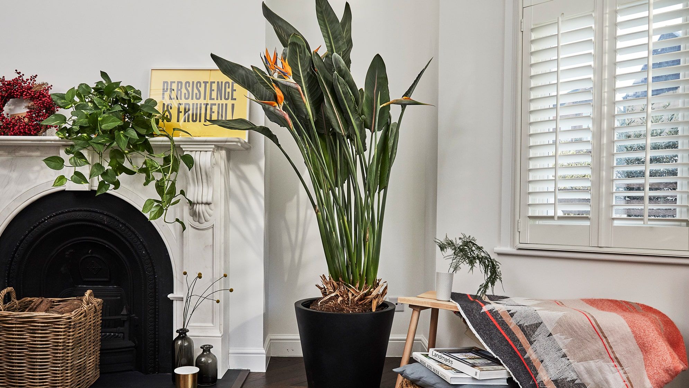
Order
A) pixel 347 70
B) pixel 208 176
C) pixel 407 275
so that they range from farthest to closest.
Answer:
pixel 407 275, pixel 208 176, pixel 347 70

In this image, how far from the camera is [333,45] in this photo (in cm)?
193

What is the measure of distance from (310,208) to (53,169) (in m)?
1.41

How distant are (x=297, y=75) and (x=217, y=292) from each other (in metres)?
1.21

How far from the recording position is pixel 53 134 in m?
2.23

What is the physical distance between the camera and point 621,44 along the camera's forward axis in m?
1.80

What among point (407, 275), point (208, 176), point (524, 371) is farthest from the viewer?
point (407, 275)

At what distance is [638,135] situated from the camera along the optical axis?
69.1 inches

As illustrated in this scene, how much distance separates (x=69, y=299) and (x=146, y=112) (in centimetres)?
100

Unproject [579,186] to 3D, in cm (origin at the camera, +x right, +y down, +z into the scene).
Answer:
(104, -3, 190)

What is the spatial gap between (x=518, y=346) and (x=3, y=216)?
253 cm

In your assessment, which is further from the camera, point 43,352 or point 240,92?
point 240,92

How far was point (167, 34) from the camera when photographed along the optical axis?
242 cm

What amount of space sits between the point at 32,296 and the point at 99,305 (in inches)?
19.3

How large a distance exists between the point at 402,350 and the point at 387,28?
2072 mm

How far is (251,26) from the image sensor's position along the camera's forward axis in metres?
2.41

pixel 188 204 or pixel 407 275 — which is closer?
pixel 188 204

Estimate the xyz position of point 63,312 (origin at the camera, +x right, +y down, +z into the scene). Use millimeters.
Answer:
(-1267, 533, 1931)

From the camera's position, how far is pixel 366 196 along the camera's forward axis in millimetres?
1919

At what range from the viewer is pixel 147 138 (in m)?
2.08

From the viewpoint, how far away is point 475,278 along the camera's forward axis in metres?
2.23

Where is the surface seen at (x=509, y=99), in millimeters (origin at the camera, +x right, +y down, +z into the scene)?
(824, -472, 2145)
